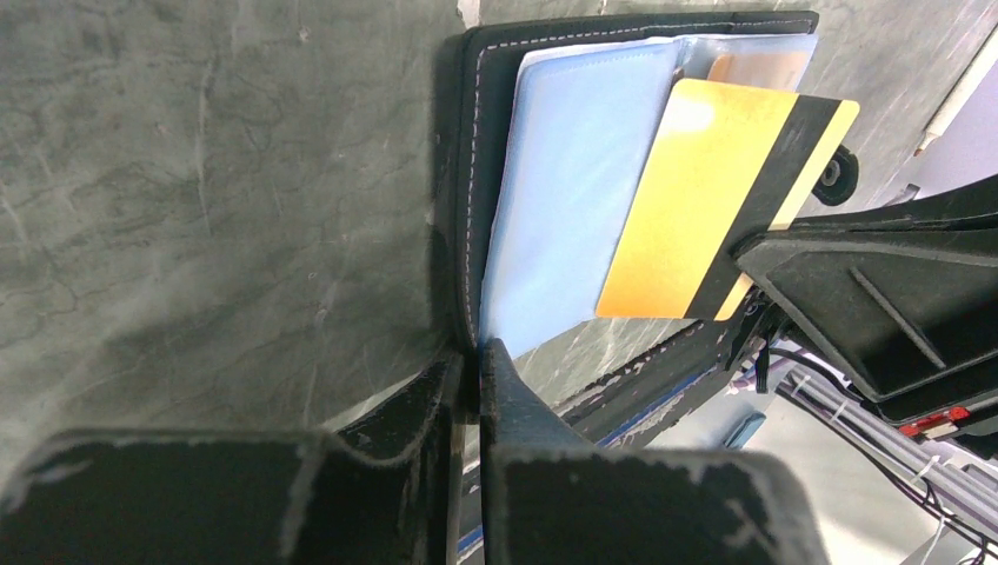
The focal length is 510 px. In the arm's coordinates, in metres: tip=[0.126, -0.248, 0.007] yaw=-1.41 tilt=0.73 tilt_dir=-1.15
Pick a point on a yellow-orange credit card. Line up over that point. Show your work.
Yellow-orange credit card: pixel (746, 141)
Spot straight below the gripper: (466, 336)
Offset right in the picture ≈ 0.080 m
Offset up in the picture ≈ 0.048 m
Picture right, in the arm's axes = (cos(yaw), sin(yaw)) = (cos(-1.41), sin(-1.41)) = (0.160, -0.987)
Picture up, in the arm's axes = (-sin(yaw), cos(yaw)) = (0.987, 0.160)
Move = offset right * picture right + offset up * picture up = 0.080 * (0.160, -0.987) + 0.048 * (0.987, 0.160) = (0.060, -0.071) m
Goal = tip + move = (0.126, -0.248) + (0.060, -0.071) = (0.186, -0.319) m
Distance to move = sqrt(0.060^2 + (-0.071)^2) = 0.093 m
Already lined up (within 0.02 m)? 0.093 >= 0.02, so no
